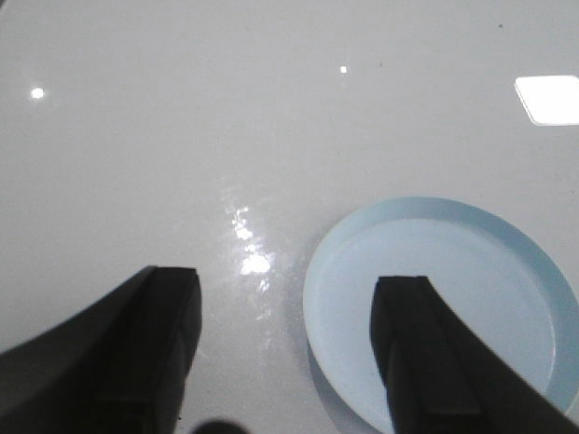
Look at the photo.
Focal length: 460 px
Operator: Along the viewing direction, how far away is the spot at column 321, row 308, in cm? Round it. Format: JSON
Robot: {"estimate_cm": 34}
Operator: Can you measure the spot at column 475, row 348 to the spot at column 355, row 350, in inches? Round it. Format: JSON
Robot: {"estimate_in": 10}
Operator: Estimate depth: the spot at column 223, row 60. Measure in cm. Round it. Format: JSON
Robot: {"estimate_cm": 51}
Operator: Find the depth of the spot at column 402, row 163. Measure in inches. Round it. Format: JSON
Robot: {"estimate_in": 16}
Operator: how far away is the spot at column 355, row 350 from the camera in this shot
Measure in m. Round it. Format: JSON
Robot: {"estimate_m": 0.32}
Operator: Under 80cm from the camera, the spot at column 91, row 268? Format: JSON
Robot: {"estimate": true}
